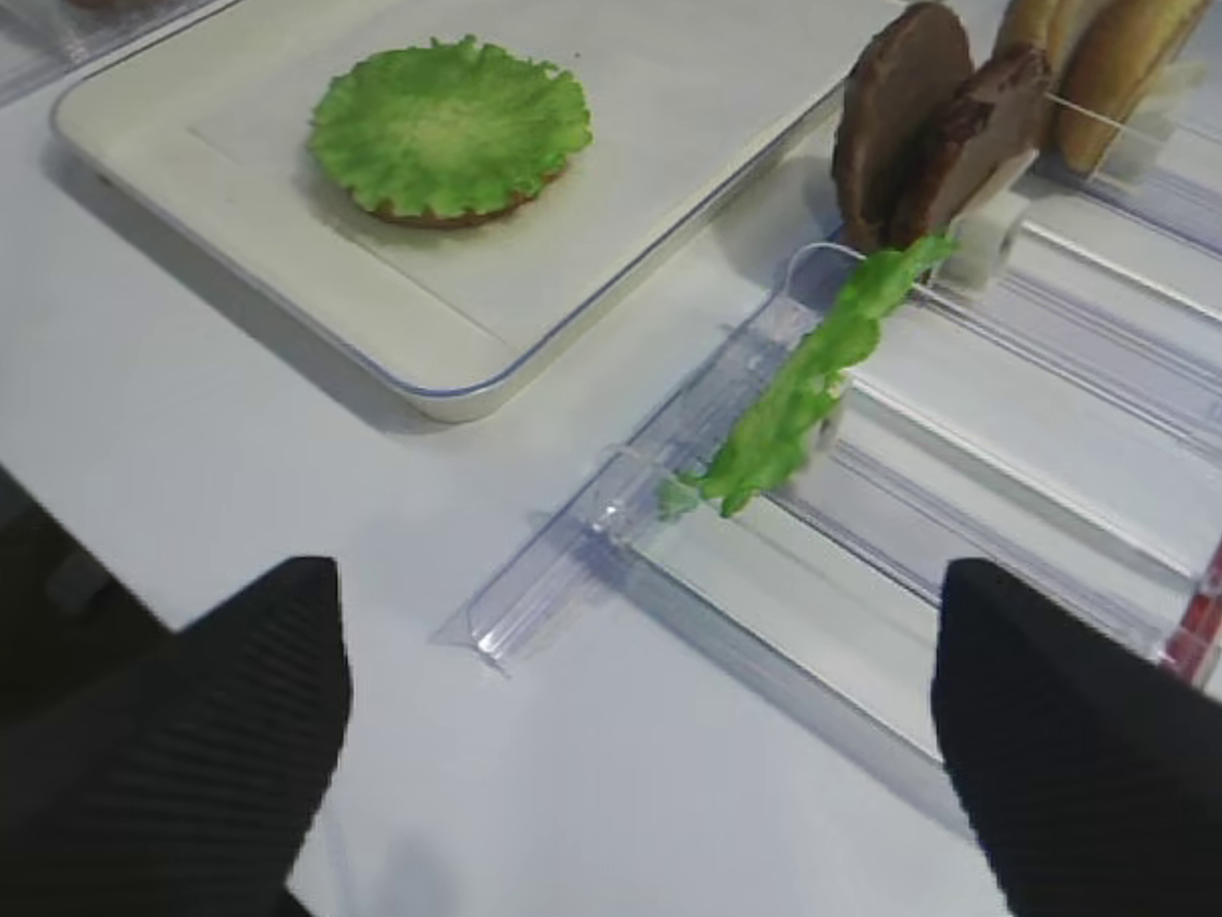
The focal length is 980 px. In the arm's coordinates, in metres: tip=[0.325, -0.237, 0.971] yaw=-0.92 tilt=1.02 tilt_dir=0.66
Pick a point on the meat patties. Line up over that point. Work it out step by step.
Meat patties: pixel (935, 121)
Where the gripper would land: (642, 887)
Error right in the image ≈ 0.096 m
Error up in the image ≈ 0.219 m
Image right, in the arm's axes = (cos(yaw), sin(yaw)) = (cos(-0.92), sin(-0.92)) = (0.606, -0.796)
Image up, in the arm's axes = (-sin(yaw), cos(yaw)) = (0.796, 0.606)
Move = error right · image right + error up · image up = 0.096 · (0.606, -0.796) + 0.219 · (0.796, 0.606) = (0.233, 0.056) m
Target = tip + move = (0.325, -0.237) + (0.233, 0.056) = (0.558, -0.181) m
Distance to move = √(0.233² + 0.056²) = 0.240 m
Lined up before moving (within 0.02 m)? 0.240 ≥ 0.02, so no
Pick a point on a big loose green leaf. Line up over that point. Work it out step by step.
Big loose green leaf: pixel (804, 383)
Where the gripper would land: (642, 887)
Error right in the image ≈ 0.041 m
Error up in the image ≈ 0.102 m
Image right, in the arm's axes = (cos(yaw), sin(yaw)) = (cos(-0.92), sin(-0.92)) = (0.606, -0.796)
Image up, in the arm's axes = (-sin(yaw), cos(yaw)) = (0.796, 0.606)
Move = error right · image right + error up · image up = 0.041 · (0.606, -0.796) + 0.102 · (0.796, 0.606) = (0.106, 0.029) m
Target = tip + move = (0.325, -0.237) + (0.106, 0.029) = (0.431, -0.208) m
Distance to move = √(0.106² + 0.029²) = 0.110 m
Lined up before moving (within 0.02 m)? 0.110 ≥ 0.02, so no
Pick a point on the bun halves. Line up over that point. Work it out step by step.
Bun halves: pixel (1116, 21)
Where the gripper would land: (642, 887)
Error right in the image ≈ 0.177 m
Error up in the image ≈ 0.287 m
Image right, in the arm's axes = (cos(yaw), sin(yaw)) = (cos(-0.92), sin(-0.92)) = (0.606, -0.796)
Image up, in the arm's axes = (-sin(yaw), cos(yaw)) = (0.796, 0.606)
Move = error right · image right + error up · image up = 0.177 · (0.606, -0.796) + 0.287 · (0.796, 0.606) = (0.336, 0.033) m
Target = tip + move = (0.325, -0.237) + (0.336, 0.033) = (0.661, -0.204) m
Distance to move = √(0.336² + 0.033²) = 0.338 m
Lined up before moving (within 0.02 m)? 0.338 ≥ 0.02, so no
